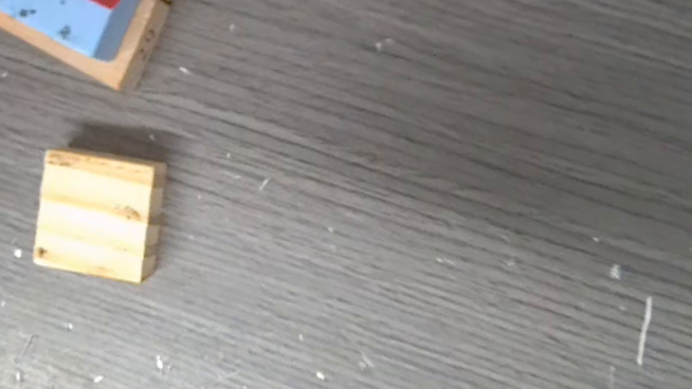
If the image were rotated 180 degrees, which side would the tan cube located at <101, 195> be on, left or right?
right
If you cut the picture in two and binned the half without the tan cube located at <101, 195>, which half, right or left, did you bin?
right
